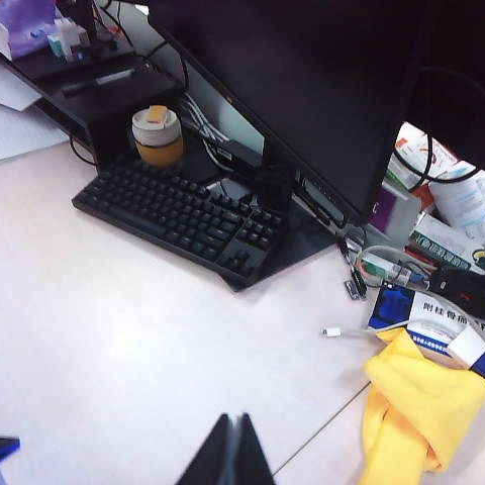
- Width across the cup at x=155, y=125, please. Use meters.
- 0.080 m
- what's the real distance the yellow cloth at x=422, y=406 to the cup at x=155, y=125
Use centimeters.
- 61.1 cm
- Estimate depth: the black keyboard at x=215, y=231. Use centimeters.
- 74.9 cm
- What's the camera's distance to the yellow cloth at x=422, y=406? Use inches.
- 22.1 in
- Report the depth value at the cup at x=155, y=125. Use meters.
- 0.805 m
